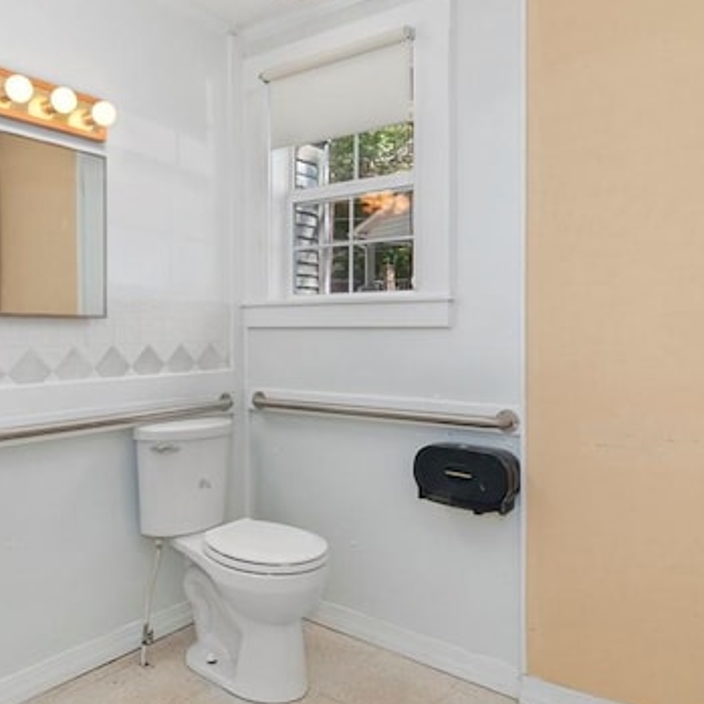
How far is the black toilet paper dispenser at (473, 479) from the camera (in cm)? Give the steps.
Edges: (412, 472), (521, 486)
Physical span ≈ 32.9 cm
Span in pixels = sqrt((521 - 412)^2 + (486 - 472)^2) = 110 px
Focal length ≈ 670 px
Distance = focal length * physical span / span in pixels = 670 * 32.9 / 110 = 200.4 cm
